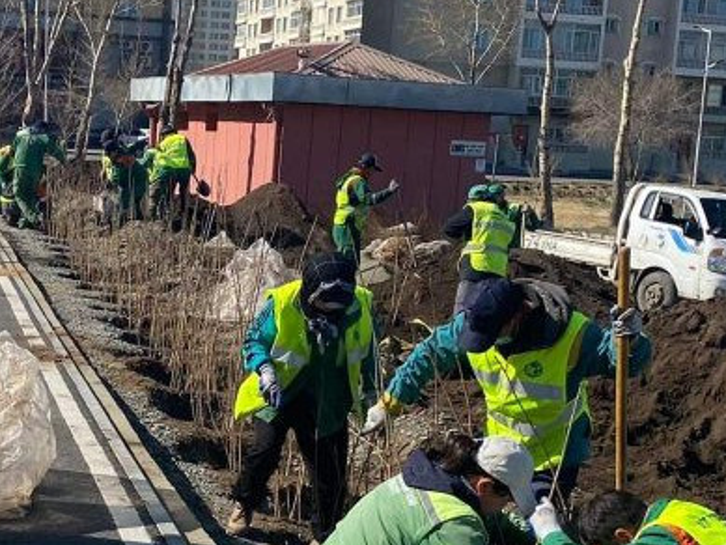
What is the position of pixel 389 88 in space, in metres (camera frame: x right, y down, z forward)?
(0.39, -3.02, 23.64)

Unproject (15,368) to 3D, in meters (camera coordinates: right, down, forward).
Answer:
(-1.64, 0.45, 6.44)

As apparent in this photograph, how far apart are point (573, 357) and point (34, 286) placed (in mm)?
9534

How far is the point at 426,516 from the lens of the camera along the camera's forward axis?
4824 millimetres

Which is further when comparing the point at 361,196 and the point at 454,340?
the point at 361,196

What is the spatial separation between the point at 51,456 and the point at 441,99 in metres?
18.5

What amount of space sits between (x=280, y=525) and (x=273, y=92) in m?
16.5

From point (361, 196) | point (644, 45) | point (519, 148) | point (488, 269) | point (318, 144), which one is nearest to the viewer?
point (488, 269)

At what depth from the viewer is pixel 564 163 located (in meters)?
79.2

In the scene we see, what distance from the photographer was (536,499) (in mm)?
5274

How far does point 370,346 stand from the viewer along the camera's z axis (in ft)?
22.4

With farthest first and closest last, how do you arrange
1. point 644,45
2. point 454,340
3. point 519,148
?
point 644,45, point 519,148, point 454,340

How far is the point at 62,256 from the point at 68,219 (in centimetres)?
57

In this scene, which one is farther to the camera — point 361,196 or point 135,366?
point 361,196

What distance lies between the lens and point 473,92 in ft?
80.0

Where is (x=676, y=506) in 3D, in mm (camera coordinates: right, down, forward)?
(1030, 785, 4820)

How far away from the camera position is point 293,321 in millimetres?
6661

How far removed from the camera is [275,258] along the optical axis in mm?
11648

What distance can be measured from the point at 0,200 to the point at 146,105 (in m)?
10.9

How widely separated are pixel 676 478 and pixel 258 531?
3.41 metres

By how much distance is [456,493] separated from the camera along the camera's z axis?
4.91 metres

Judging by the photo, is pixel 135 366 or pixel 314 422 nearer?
pixel 314 422

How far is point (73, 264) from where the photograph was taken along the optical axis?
54.4ft
